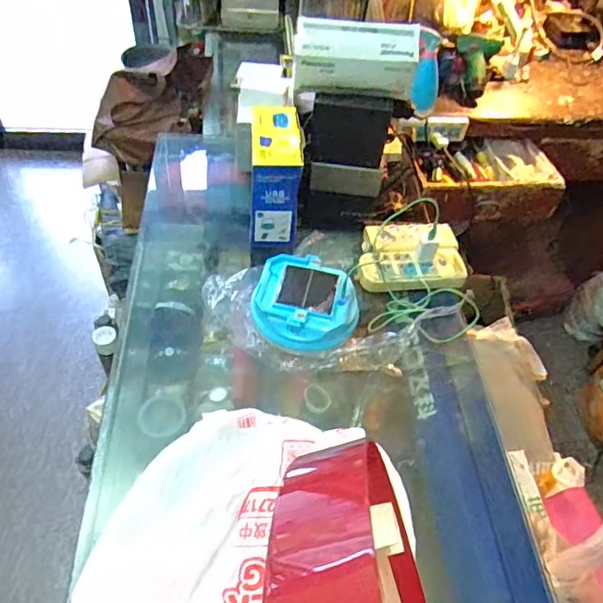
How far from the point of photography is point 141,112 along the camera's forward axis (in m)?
1.41

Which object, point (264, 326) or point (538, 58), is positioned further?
point (538, 58)

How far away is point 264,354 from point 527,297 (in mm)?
1518

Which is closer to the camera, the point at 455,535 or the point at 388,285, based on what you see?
the point at 455,535

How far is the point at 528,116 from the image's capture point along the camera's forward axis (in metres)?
1.46

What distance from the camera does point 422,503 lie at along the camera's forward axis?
779 mm

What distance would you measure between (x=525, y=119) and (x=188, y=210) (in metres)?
0.97

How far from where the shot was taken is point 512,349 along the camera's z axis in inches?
46.89

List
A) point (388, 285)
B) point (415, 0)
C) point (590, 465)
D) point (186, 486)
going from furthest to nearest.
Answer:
point (590, 465) → point (415, 0) → point (388, 285) → point (186, 486)

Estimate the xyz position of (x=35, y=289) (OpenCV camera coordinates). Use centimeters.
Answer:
(-105.3, -4.9, 208.2)

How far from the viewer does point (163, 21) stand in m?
2.11

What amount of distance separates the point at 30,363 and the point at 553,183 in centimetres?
170.4

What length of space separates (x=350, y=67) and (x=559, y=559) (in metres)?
0.96

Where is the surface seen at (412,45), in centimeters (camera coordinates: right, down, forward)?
(20.0, -46.0, 94.6)

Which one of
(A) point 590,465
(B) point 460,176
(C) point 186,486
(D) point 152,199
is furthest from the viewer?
(A) point 590,465

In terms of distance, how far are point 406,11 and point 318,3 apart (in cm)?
27.0

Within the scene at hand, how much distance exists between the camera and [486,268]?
2046 mm

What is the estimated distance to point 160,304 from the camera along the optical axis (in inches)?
42.47

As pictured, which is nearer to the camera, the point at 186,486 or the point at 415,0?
the point at 186,486

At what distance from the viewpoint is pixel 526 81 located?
5.154ft

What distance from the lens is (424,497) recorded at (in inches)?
30.74

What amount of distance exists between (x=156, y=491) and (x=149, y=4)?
2.03 m

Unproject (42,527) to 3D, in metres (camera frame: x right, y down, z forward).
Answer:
(-0.682, 0.594, 1.382)
